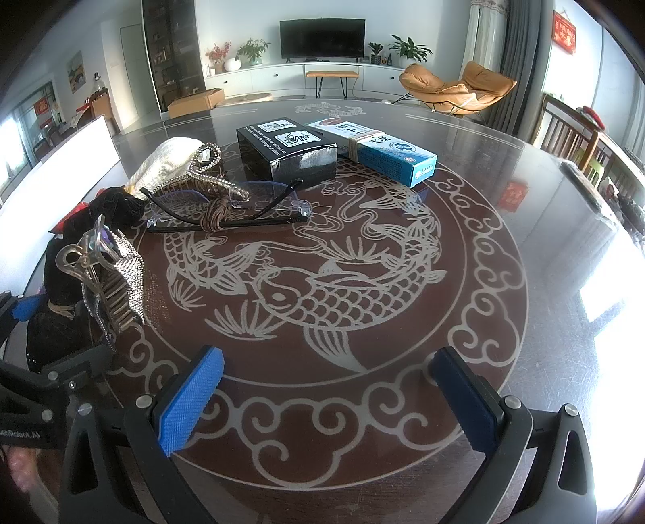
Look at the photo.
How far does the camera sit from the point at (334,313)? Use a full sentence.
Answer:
The camera is separated from the point at (334,313) by 13.4 cm.
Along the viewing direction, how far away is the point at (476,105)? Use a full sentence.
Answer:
The camera is separated from the point at (476,105) by 123.8 cm.
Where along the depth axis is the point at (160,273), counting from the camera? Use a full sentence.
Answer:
Relative to the camera, the point at (160,273) sits at a depth of 14.9 cm.
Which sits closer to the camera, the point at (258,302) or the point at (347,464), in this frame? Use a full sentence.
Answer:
Of the two, the point at (258,302) and the point at (347,464), the one nearest the camera is the point at (347,464).
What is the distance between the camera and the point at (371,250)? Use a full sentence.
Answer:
The picture puts the point at (371,250) at a depth of 16.0 cm.
